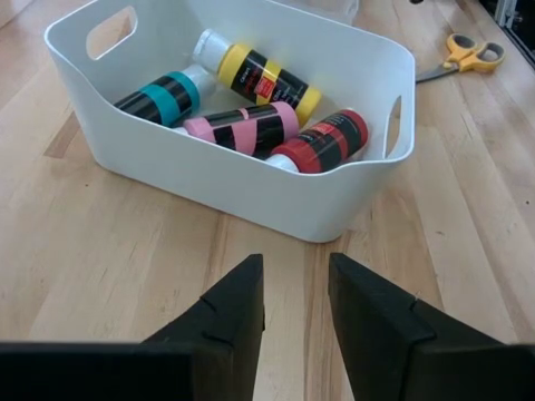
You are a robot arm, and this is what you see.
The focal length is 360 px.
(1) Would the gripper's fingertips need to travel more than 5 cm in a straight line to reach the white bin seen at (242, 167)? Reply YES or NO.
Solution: YES.
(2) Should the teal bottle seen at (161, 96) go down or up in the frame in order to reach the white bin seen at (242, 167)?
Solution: Down.
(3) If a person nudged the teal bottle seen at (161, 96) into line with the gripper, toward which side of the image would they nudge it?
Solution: Right.
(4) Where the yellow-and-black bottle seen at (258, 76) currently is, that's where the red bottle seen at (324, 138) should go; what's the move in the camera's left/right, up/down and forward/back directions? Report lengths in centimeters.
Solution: 4.4 cm to the left, 5.1 cm up, 2.9 cm forward.
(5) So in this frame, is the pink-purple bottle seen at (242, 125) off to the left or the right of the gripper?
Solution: Left.
